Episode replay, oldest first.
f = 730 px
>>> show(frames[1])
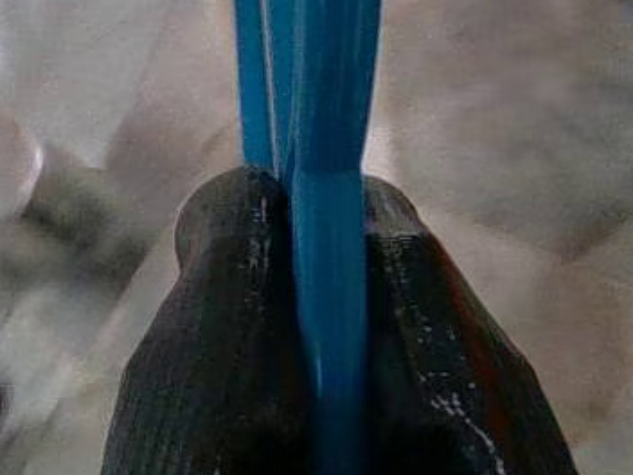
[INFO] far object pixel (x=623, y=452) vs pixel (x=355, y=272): Pixel (x=623, y=452)
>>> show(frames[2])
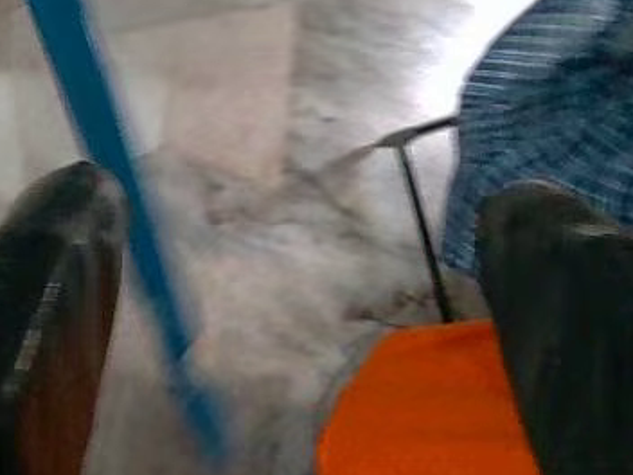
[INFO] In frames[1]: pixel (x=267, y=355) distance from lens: 6.1 cm
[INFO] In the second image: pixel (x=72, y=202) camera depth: 8.0 cm
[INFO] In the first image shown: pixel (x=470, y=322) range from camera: 6.7 cm
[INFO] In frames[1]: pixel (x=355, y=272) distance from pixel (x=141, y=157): 61.2 cm
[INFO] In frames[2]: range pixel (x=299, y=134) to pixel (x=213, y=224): 22.4 cm
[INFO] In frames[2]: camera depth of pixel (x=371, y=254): 114.4 cm
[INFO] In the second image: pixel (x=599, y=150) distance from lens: 59.3 cm
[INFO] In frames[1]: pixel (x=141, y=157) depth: 65.2 cm
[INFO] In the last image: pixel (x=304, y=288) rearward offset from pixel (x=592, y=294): 96.3 cm
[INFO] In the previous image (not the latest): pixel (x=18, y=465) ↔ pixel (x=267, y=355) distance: 63.5 cm
